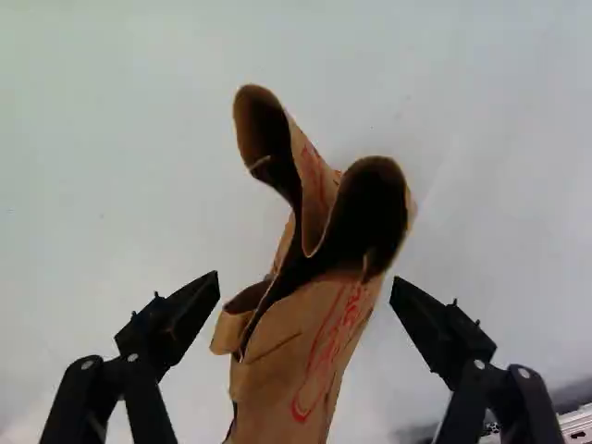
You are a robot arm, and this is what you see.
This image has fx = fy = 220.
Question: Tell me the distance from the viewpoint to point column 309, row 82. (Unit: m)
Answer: 0.379 metres

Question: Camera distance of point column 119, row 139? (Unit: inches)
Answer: 18.8 inches

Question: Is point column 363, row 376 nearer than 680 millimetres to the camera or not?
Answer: yes

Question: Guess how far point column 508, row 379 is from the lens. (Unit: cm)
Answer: 9.8 centimetres

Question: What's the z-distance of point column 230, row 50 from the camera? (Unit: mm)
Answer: 393 millimetres

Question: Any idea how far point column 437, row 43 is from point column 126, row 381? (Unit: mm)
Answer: 510 millimetres

